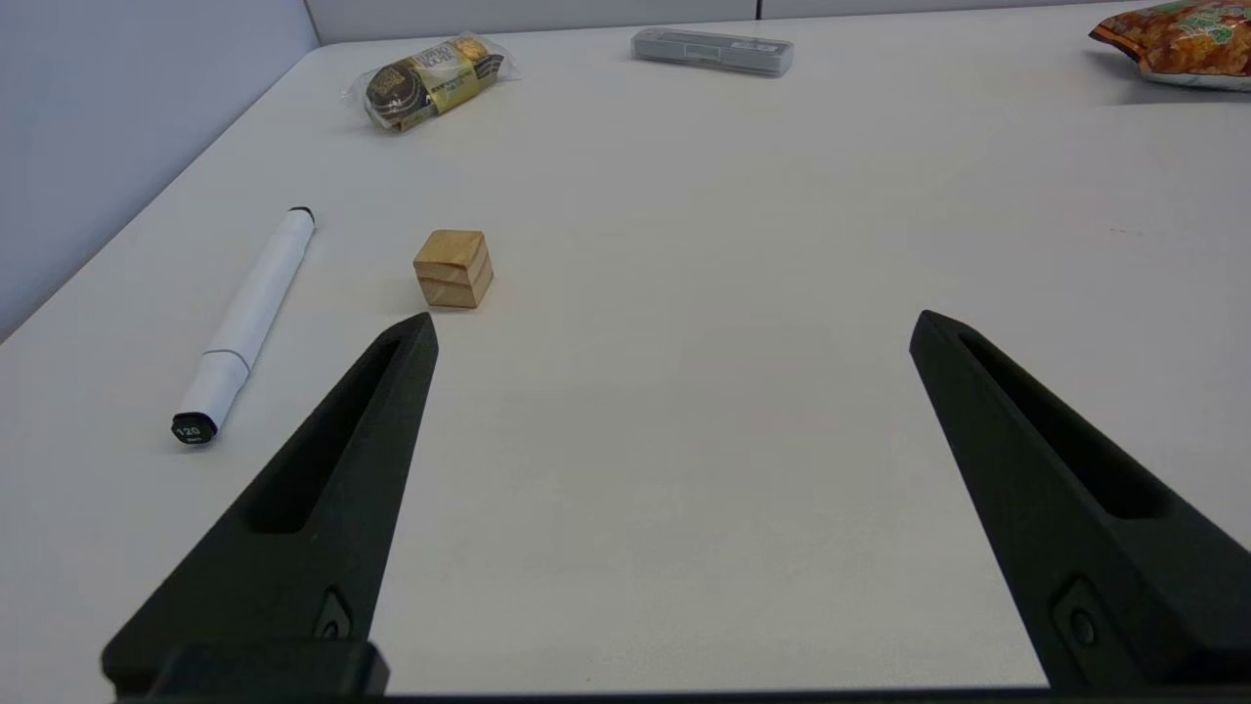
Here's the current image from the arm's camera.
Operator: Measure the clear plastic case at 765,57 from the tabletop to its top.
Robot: ~1.8 cm
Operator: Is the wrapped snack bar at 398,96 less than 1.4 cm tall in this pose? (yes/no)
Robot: no
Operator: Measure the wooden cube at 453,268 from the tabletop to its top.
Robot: ~2.4 cm
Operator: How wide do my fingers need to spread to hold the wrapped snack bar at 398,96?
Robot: ~4.3 cm
